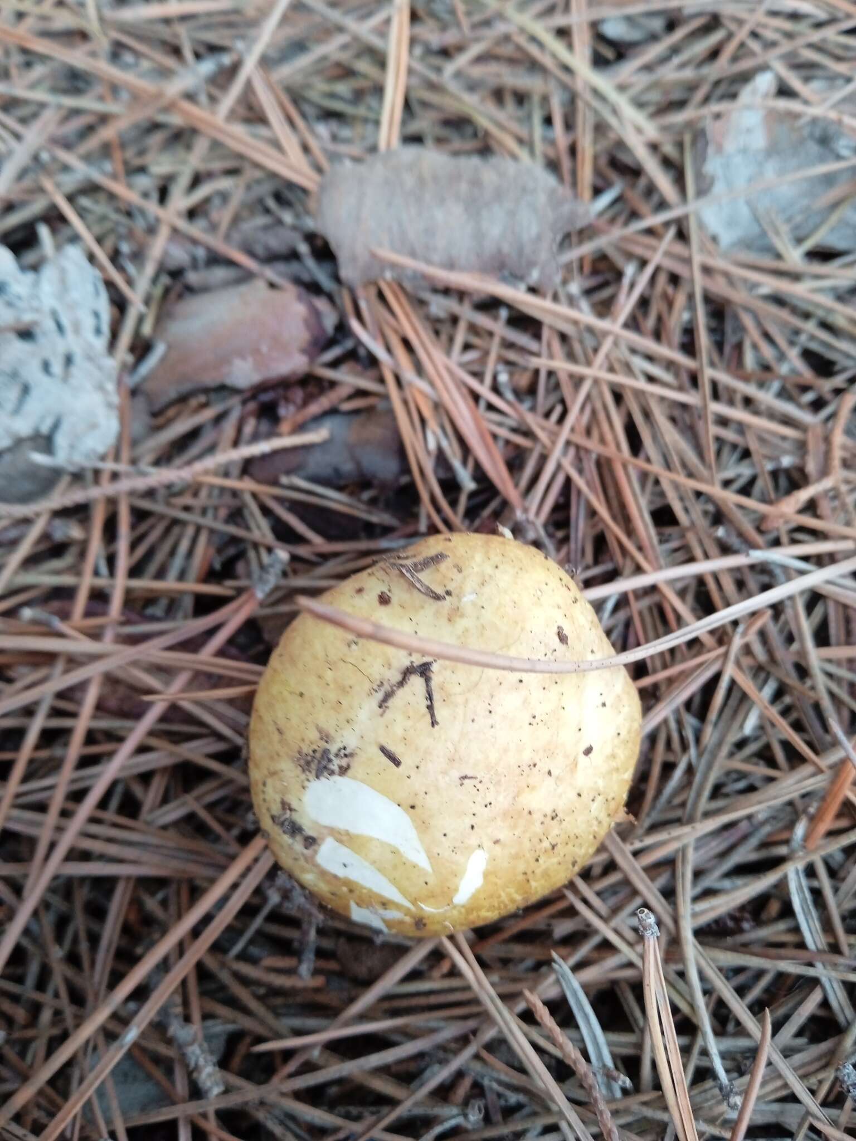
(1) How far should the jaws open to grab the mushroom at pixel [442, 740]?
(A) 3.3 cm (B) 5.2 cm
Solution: (B) 5.2 cm
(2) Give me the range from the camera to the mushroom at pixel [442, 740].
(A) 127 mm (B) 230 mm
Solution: (A) 127 mm
